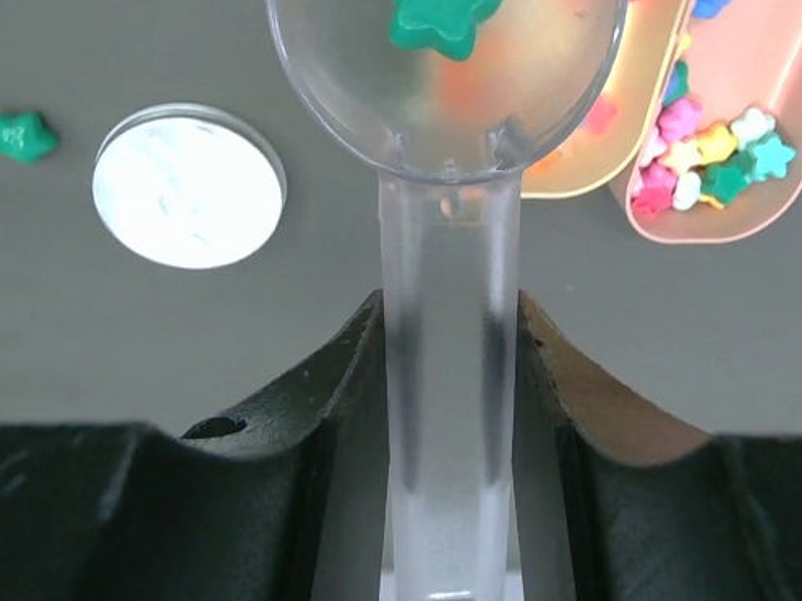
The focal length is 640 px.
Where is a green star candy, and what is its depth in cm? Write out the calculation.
Pixel: (25, 140)
Opposite edges: (25, 112), (25, 162)
Span in pixels = 162 - 112 = 50 px
True span ≈ 2.2 cm
Distance from the camera = focal length × true span / span in pixels = 640 × 2.2 / 50 = 28.2 cm
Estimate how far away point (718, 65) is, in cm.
32.3
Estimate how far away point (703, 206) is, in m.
0.36
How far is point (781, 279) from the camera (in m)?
0.44
